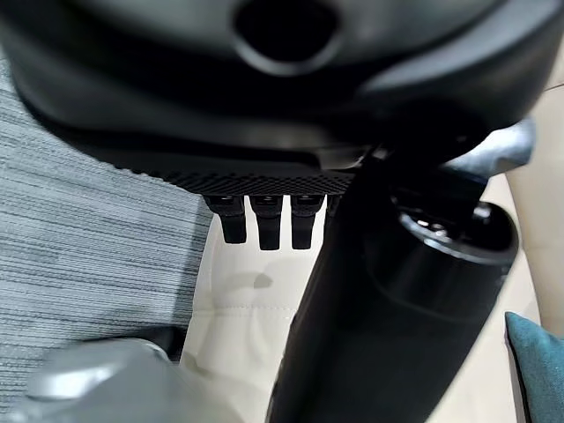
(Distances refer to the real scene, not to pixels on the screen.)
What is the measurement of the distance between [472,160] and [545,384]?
495 mm

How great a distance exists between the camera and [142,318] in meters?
0.639

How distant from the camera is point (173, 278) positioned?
68.7 centimetres

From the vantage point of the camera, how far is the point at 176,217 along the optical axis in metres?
0.715

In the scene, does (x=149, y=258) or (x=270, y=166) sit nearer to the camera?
(x=270, y=166)

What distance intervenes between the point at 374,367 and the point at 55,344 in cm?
74.9

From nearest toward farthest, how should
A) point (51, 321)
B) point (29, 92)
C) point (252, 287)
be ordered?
point (29, 92) < point (252, 287) < point (51, 321)

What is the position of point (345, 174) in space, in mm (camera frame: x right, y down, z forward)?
(15, -13, 76)

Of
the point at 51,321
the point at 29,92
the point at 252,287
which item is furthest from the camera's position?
the point at 51,321

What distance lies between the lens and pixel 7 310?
1.754ft

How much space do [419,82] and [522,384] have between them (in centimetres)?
54.2

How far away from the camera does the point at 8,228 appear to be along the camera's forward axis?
568mm

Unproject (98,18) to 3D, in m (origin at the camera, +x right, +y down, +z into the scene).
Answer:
(-0.032, -0.033, 0.043)

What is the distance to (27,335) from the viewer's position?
542mm

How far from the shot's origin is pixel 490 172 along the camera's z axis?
2.55 inches

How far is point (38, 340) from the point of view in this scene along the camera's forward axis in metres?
0.549

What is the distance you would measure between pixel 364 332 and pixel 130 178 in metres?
0.774

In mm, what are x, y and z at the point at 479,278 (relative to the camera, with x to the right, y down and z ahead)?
(42, 13, 61)

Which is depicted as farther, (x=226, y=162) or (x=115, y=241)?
(x=115, y=241)

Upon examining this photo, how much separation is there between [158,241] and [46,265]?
0.225 m

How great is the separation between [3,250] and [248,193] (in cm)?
76.4

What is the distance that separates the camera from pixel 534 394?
374 mm
